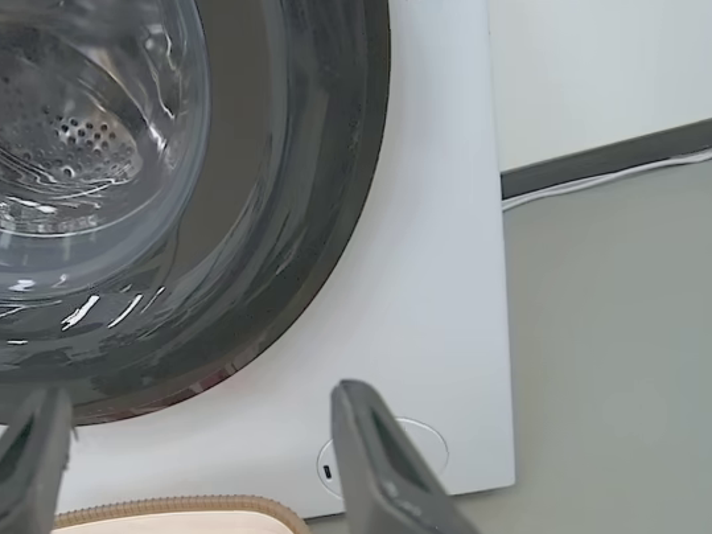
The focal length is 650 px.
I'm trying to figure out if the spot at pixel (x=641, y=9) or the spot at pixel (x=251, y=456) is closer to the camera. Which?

the spot at pixel (x=251, y=456)

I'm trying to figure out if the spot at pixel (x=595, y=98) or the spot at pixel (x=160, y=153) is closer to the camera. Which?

the spot at pixel (x=160, y=153)

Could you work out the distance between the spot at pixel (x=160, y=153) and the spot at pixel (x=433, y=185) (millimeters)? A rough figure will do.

173 mm

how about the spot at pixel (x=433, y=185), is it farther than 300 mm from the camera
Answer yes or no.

yes

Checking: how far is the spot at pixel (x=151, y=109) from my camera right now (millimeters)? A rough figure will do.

377 mm

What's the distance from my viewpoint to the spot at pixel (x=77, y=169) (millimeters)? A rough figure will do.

400 mm

